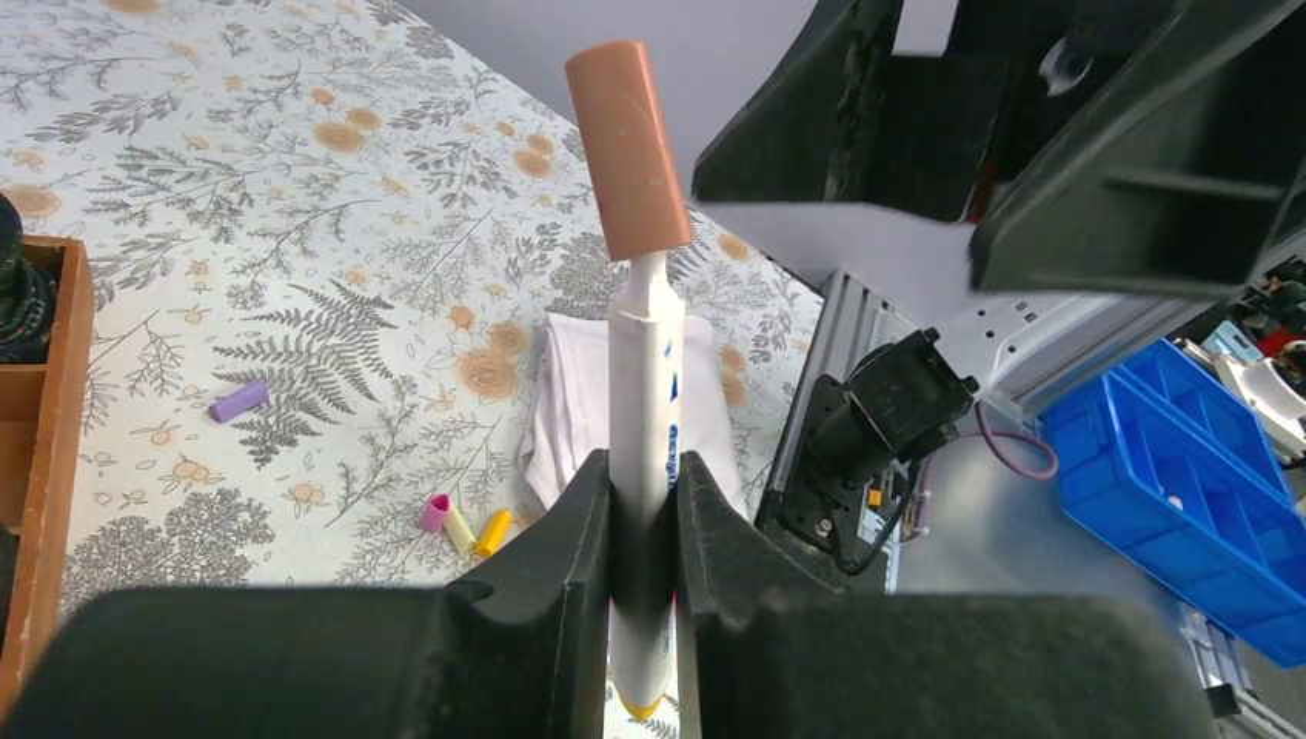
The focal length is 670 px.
- If you numbered the salmon-brown cap at (627, 150) and the single purple cap at (239, 401) from right to left, which would get number 1: the salmon-brown cap at (627, 150) or the single purple cap at (239, 401)?
(A) the salmon-brown cap
(B) the single purple cap
- A
- After mirroring the image left-to-right, would the salmon-brown cap at (627, 150) sit to the left or right of the single purple cap at (239, 401)?
(A) left
(B) right
- A
- Moving straight from the camera at a steady speed, which of the salmon-brown cap at (627, 150) or the single purple cap at (239, 401) would be reached later?
(A) the salmon-brown cap
(B) the single purple cap
- B
- Suppose the salmon-brown cap at (627, 150) and the single purple cap at (239, 401) were aligned directly in front of the lens, one behind the other. Which would hide the other, the salmon-brown cap at (627, 150) or the single purple cap at (239, 401)?
(A) the salmon-brown cap
(B) the single purple cap
- A
